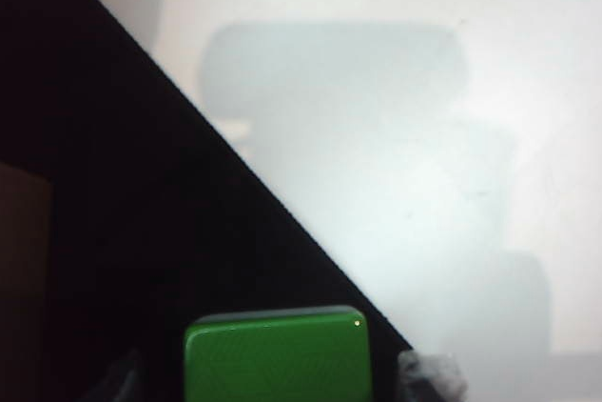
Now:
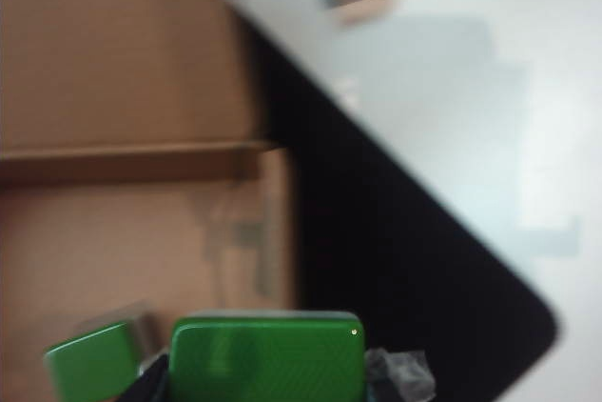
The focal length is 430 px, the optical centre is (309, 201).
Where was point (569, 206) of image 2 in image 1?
[504, 256]
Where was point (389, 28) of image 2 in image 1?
out of view
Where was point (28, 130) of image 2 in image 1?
out of view
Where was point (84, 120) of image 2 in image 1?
out of view
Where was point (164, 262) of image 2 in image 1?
out of view
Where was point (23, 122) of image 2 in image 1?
out of view
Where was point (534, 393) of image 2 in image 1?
out of view
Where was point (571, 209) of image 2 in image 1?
[507, 261]
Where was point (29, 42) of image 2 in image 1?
out of view
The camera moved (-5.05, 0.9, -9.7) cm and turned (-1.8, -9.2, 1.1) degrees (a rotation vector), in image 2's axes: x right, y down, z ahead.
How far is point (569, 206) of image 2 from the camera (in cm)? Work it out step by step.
Same point in image 1: (504, 256)
Lens distortion: small
Without the rotation = (504, 256) rotated by (1.8, 9.2, -1.1) degrees = (595, 242)
Disparity in y = 242 - 206 = 36 px
Pixels from centre = 242 - 201 = 41 px
Depth = (focal length · move down - pixels from centre · move ahead) / disparity = (430 · 0.9 - 41 · (-9.7)) / 36 = (387 - (-397.7)) / 36 = 784.7 / 36 = 21.8 cm
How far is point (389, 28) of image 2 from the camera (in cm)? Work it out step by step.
Same point in image 1: out of view, so can't triangulate
Depth ≈ 23.7 cm
